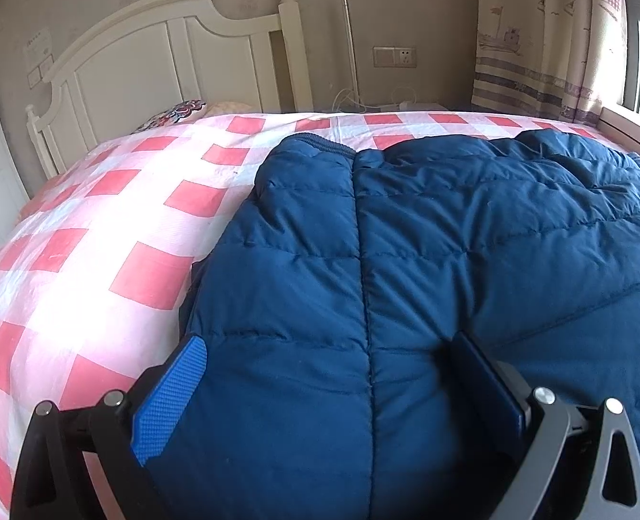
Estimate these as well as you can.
Q1. How far away does pixel (x=389, y=174) sit from the point where this was shot? Tell me briefly.
A1. Pixel (x=389, y=174) sits 18.1 centimeters from the camera.

Q2. How far away does pixel (x=370, y=450) sit from the point where this was shot? Tell me briefly.
A2. Pixel (x=370, y=450) sits 8.9 centimeters from the camera.

Q3. How far away does pixel (x=411, y=402) sit from the point where this was shot? Tell me briefly.
A3. Pixel (x=411, y=402) sits 9.9 centimeters from the camera.

Q4. How far away does pixel (x=99, y=111) sit from the point where this was shot? Tell me briefly.
A4. Pixel (x=99, y=111) sits 93.8 centimeters from the camera.

Q5. How far away does pixel (x=440, y=421) sit from the point where this was shot? Tell me briefly.
A5. Pixel (x=440, y=421) sits 9.2 centimeters from the camera.

Q6. How far away does pixel (x=422, y=486) sit from the point where this was shot? Tell me briefly.
A6. Pixel (x=422, y=486) sits 7.7 centimeters from the camera.

Q7. What distance separates pixel (x=281, y=482) from the camera? Tell me briefly.
A7. The depth of pixel (x=281, y=482) is 8.2 centimeters.

